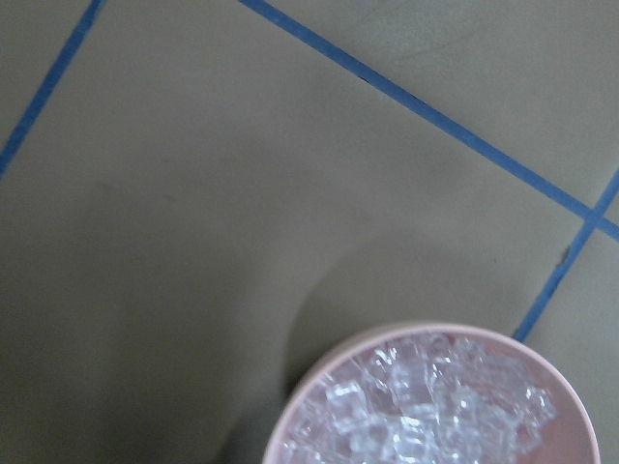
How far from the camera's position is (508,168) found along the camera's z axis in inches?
13.63

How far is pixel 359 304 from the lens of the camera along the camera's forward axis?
34.6 cm

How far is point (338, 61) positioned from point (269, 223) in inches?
5.18

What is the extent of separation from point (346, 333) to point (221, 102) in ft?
0.653

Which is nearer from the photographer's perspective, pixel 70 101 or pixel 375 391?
pixel 375 391

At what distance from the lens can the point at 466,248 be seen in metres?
0.348

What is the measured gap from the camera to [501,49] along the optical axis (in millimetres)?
340

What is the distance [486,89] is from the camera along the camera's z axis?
341 millimetres

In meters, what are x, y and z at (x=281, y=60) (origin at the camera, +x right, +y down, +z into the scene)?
(-0.021, -0.126, 0.330)

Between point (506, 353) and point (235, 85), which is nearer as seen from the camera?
point (506, 353)

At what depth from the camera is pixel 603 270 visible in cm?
35.7

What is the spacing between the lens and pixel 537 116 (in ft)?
1.132

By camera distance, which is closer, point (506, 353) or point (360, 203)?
point (506, 353)

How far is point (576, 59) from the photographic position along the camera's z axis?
34.4 centimetres

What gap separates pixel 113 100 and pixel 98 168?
0.051 meters

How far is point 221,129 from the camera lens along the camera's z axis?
0.331 meters

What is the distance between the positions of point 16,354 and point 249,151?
0.230 metres

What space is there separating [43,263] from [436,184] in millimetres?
301

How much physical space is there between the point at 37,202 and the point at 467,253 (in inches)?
12.81

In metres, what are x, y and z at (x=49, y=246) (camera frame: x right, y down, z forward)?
(-0.192, 0.012, 0.329)

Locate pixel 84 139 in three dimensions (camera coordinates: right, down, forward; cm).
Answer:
(-16.5, -6.6, 32.6)
